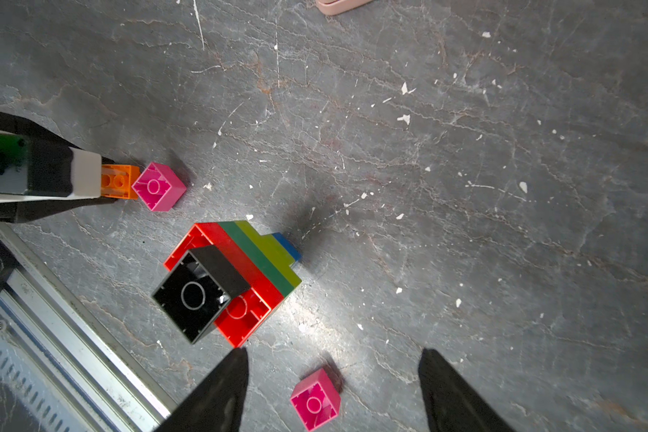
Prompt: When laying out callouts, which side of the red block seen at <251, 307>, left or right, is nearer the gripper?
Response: Right.

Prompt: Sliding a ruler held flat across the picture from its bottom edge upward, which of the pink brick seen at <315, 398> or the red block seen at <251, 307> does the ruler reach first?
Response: The pink brick.

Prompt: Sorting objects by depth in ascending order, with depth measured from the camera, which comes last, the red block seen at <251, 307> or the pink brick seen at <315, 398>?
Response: The pink brick.

